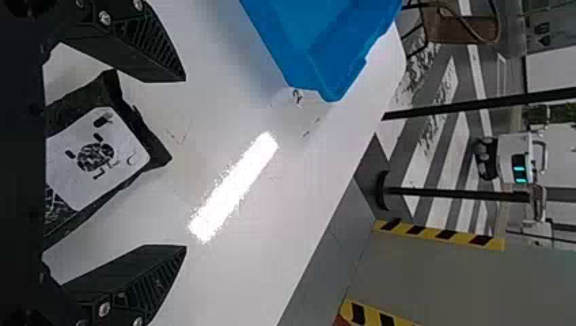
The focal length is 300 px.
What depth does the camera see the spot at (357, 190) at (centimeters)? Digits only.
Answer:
201.7
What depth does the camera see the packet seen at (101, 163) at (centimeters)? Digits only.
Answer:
21.6
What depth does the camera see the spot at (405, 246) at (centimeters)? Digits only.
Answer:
191.4
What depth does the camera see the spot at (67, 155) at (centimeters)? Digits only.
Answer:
20.4
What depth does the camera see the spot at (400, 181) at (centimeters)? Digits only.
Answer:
250.3
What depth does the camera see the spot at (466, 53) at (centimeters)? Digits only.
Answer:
394.6
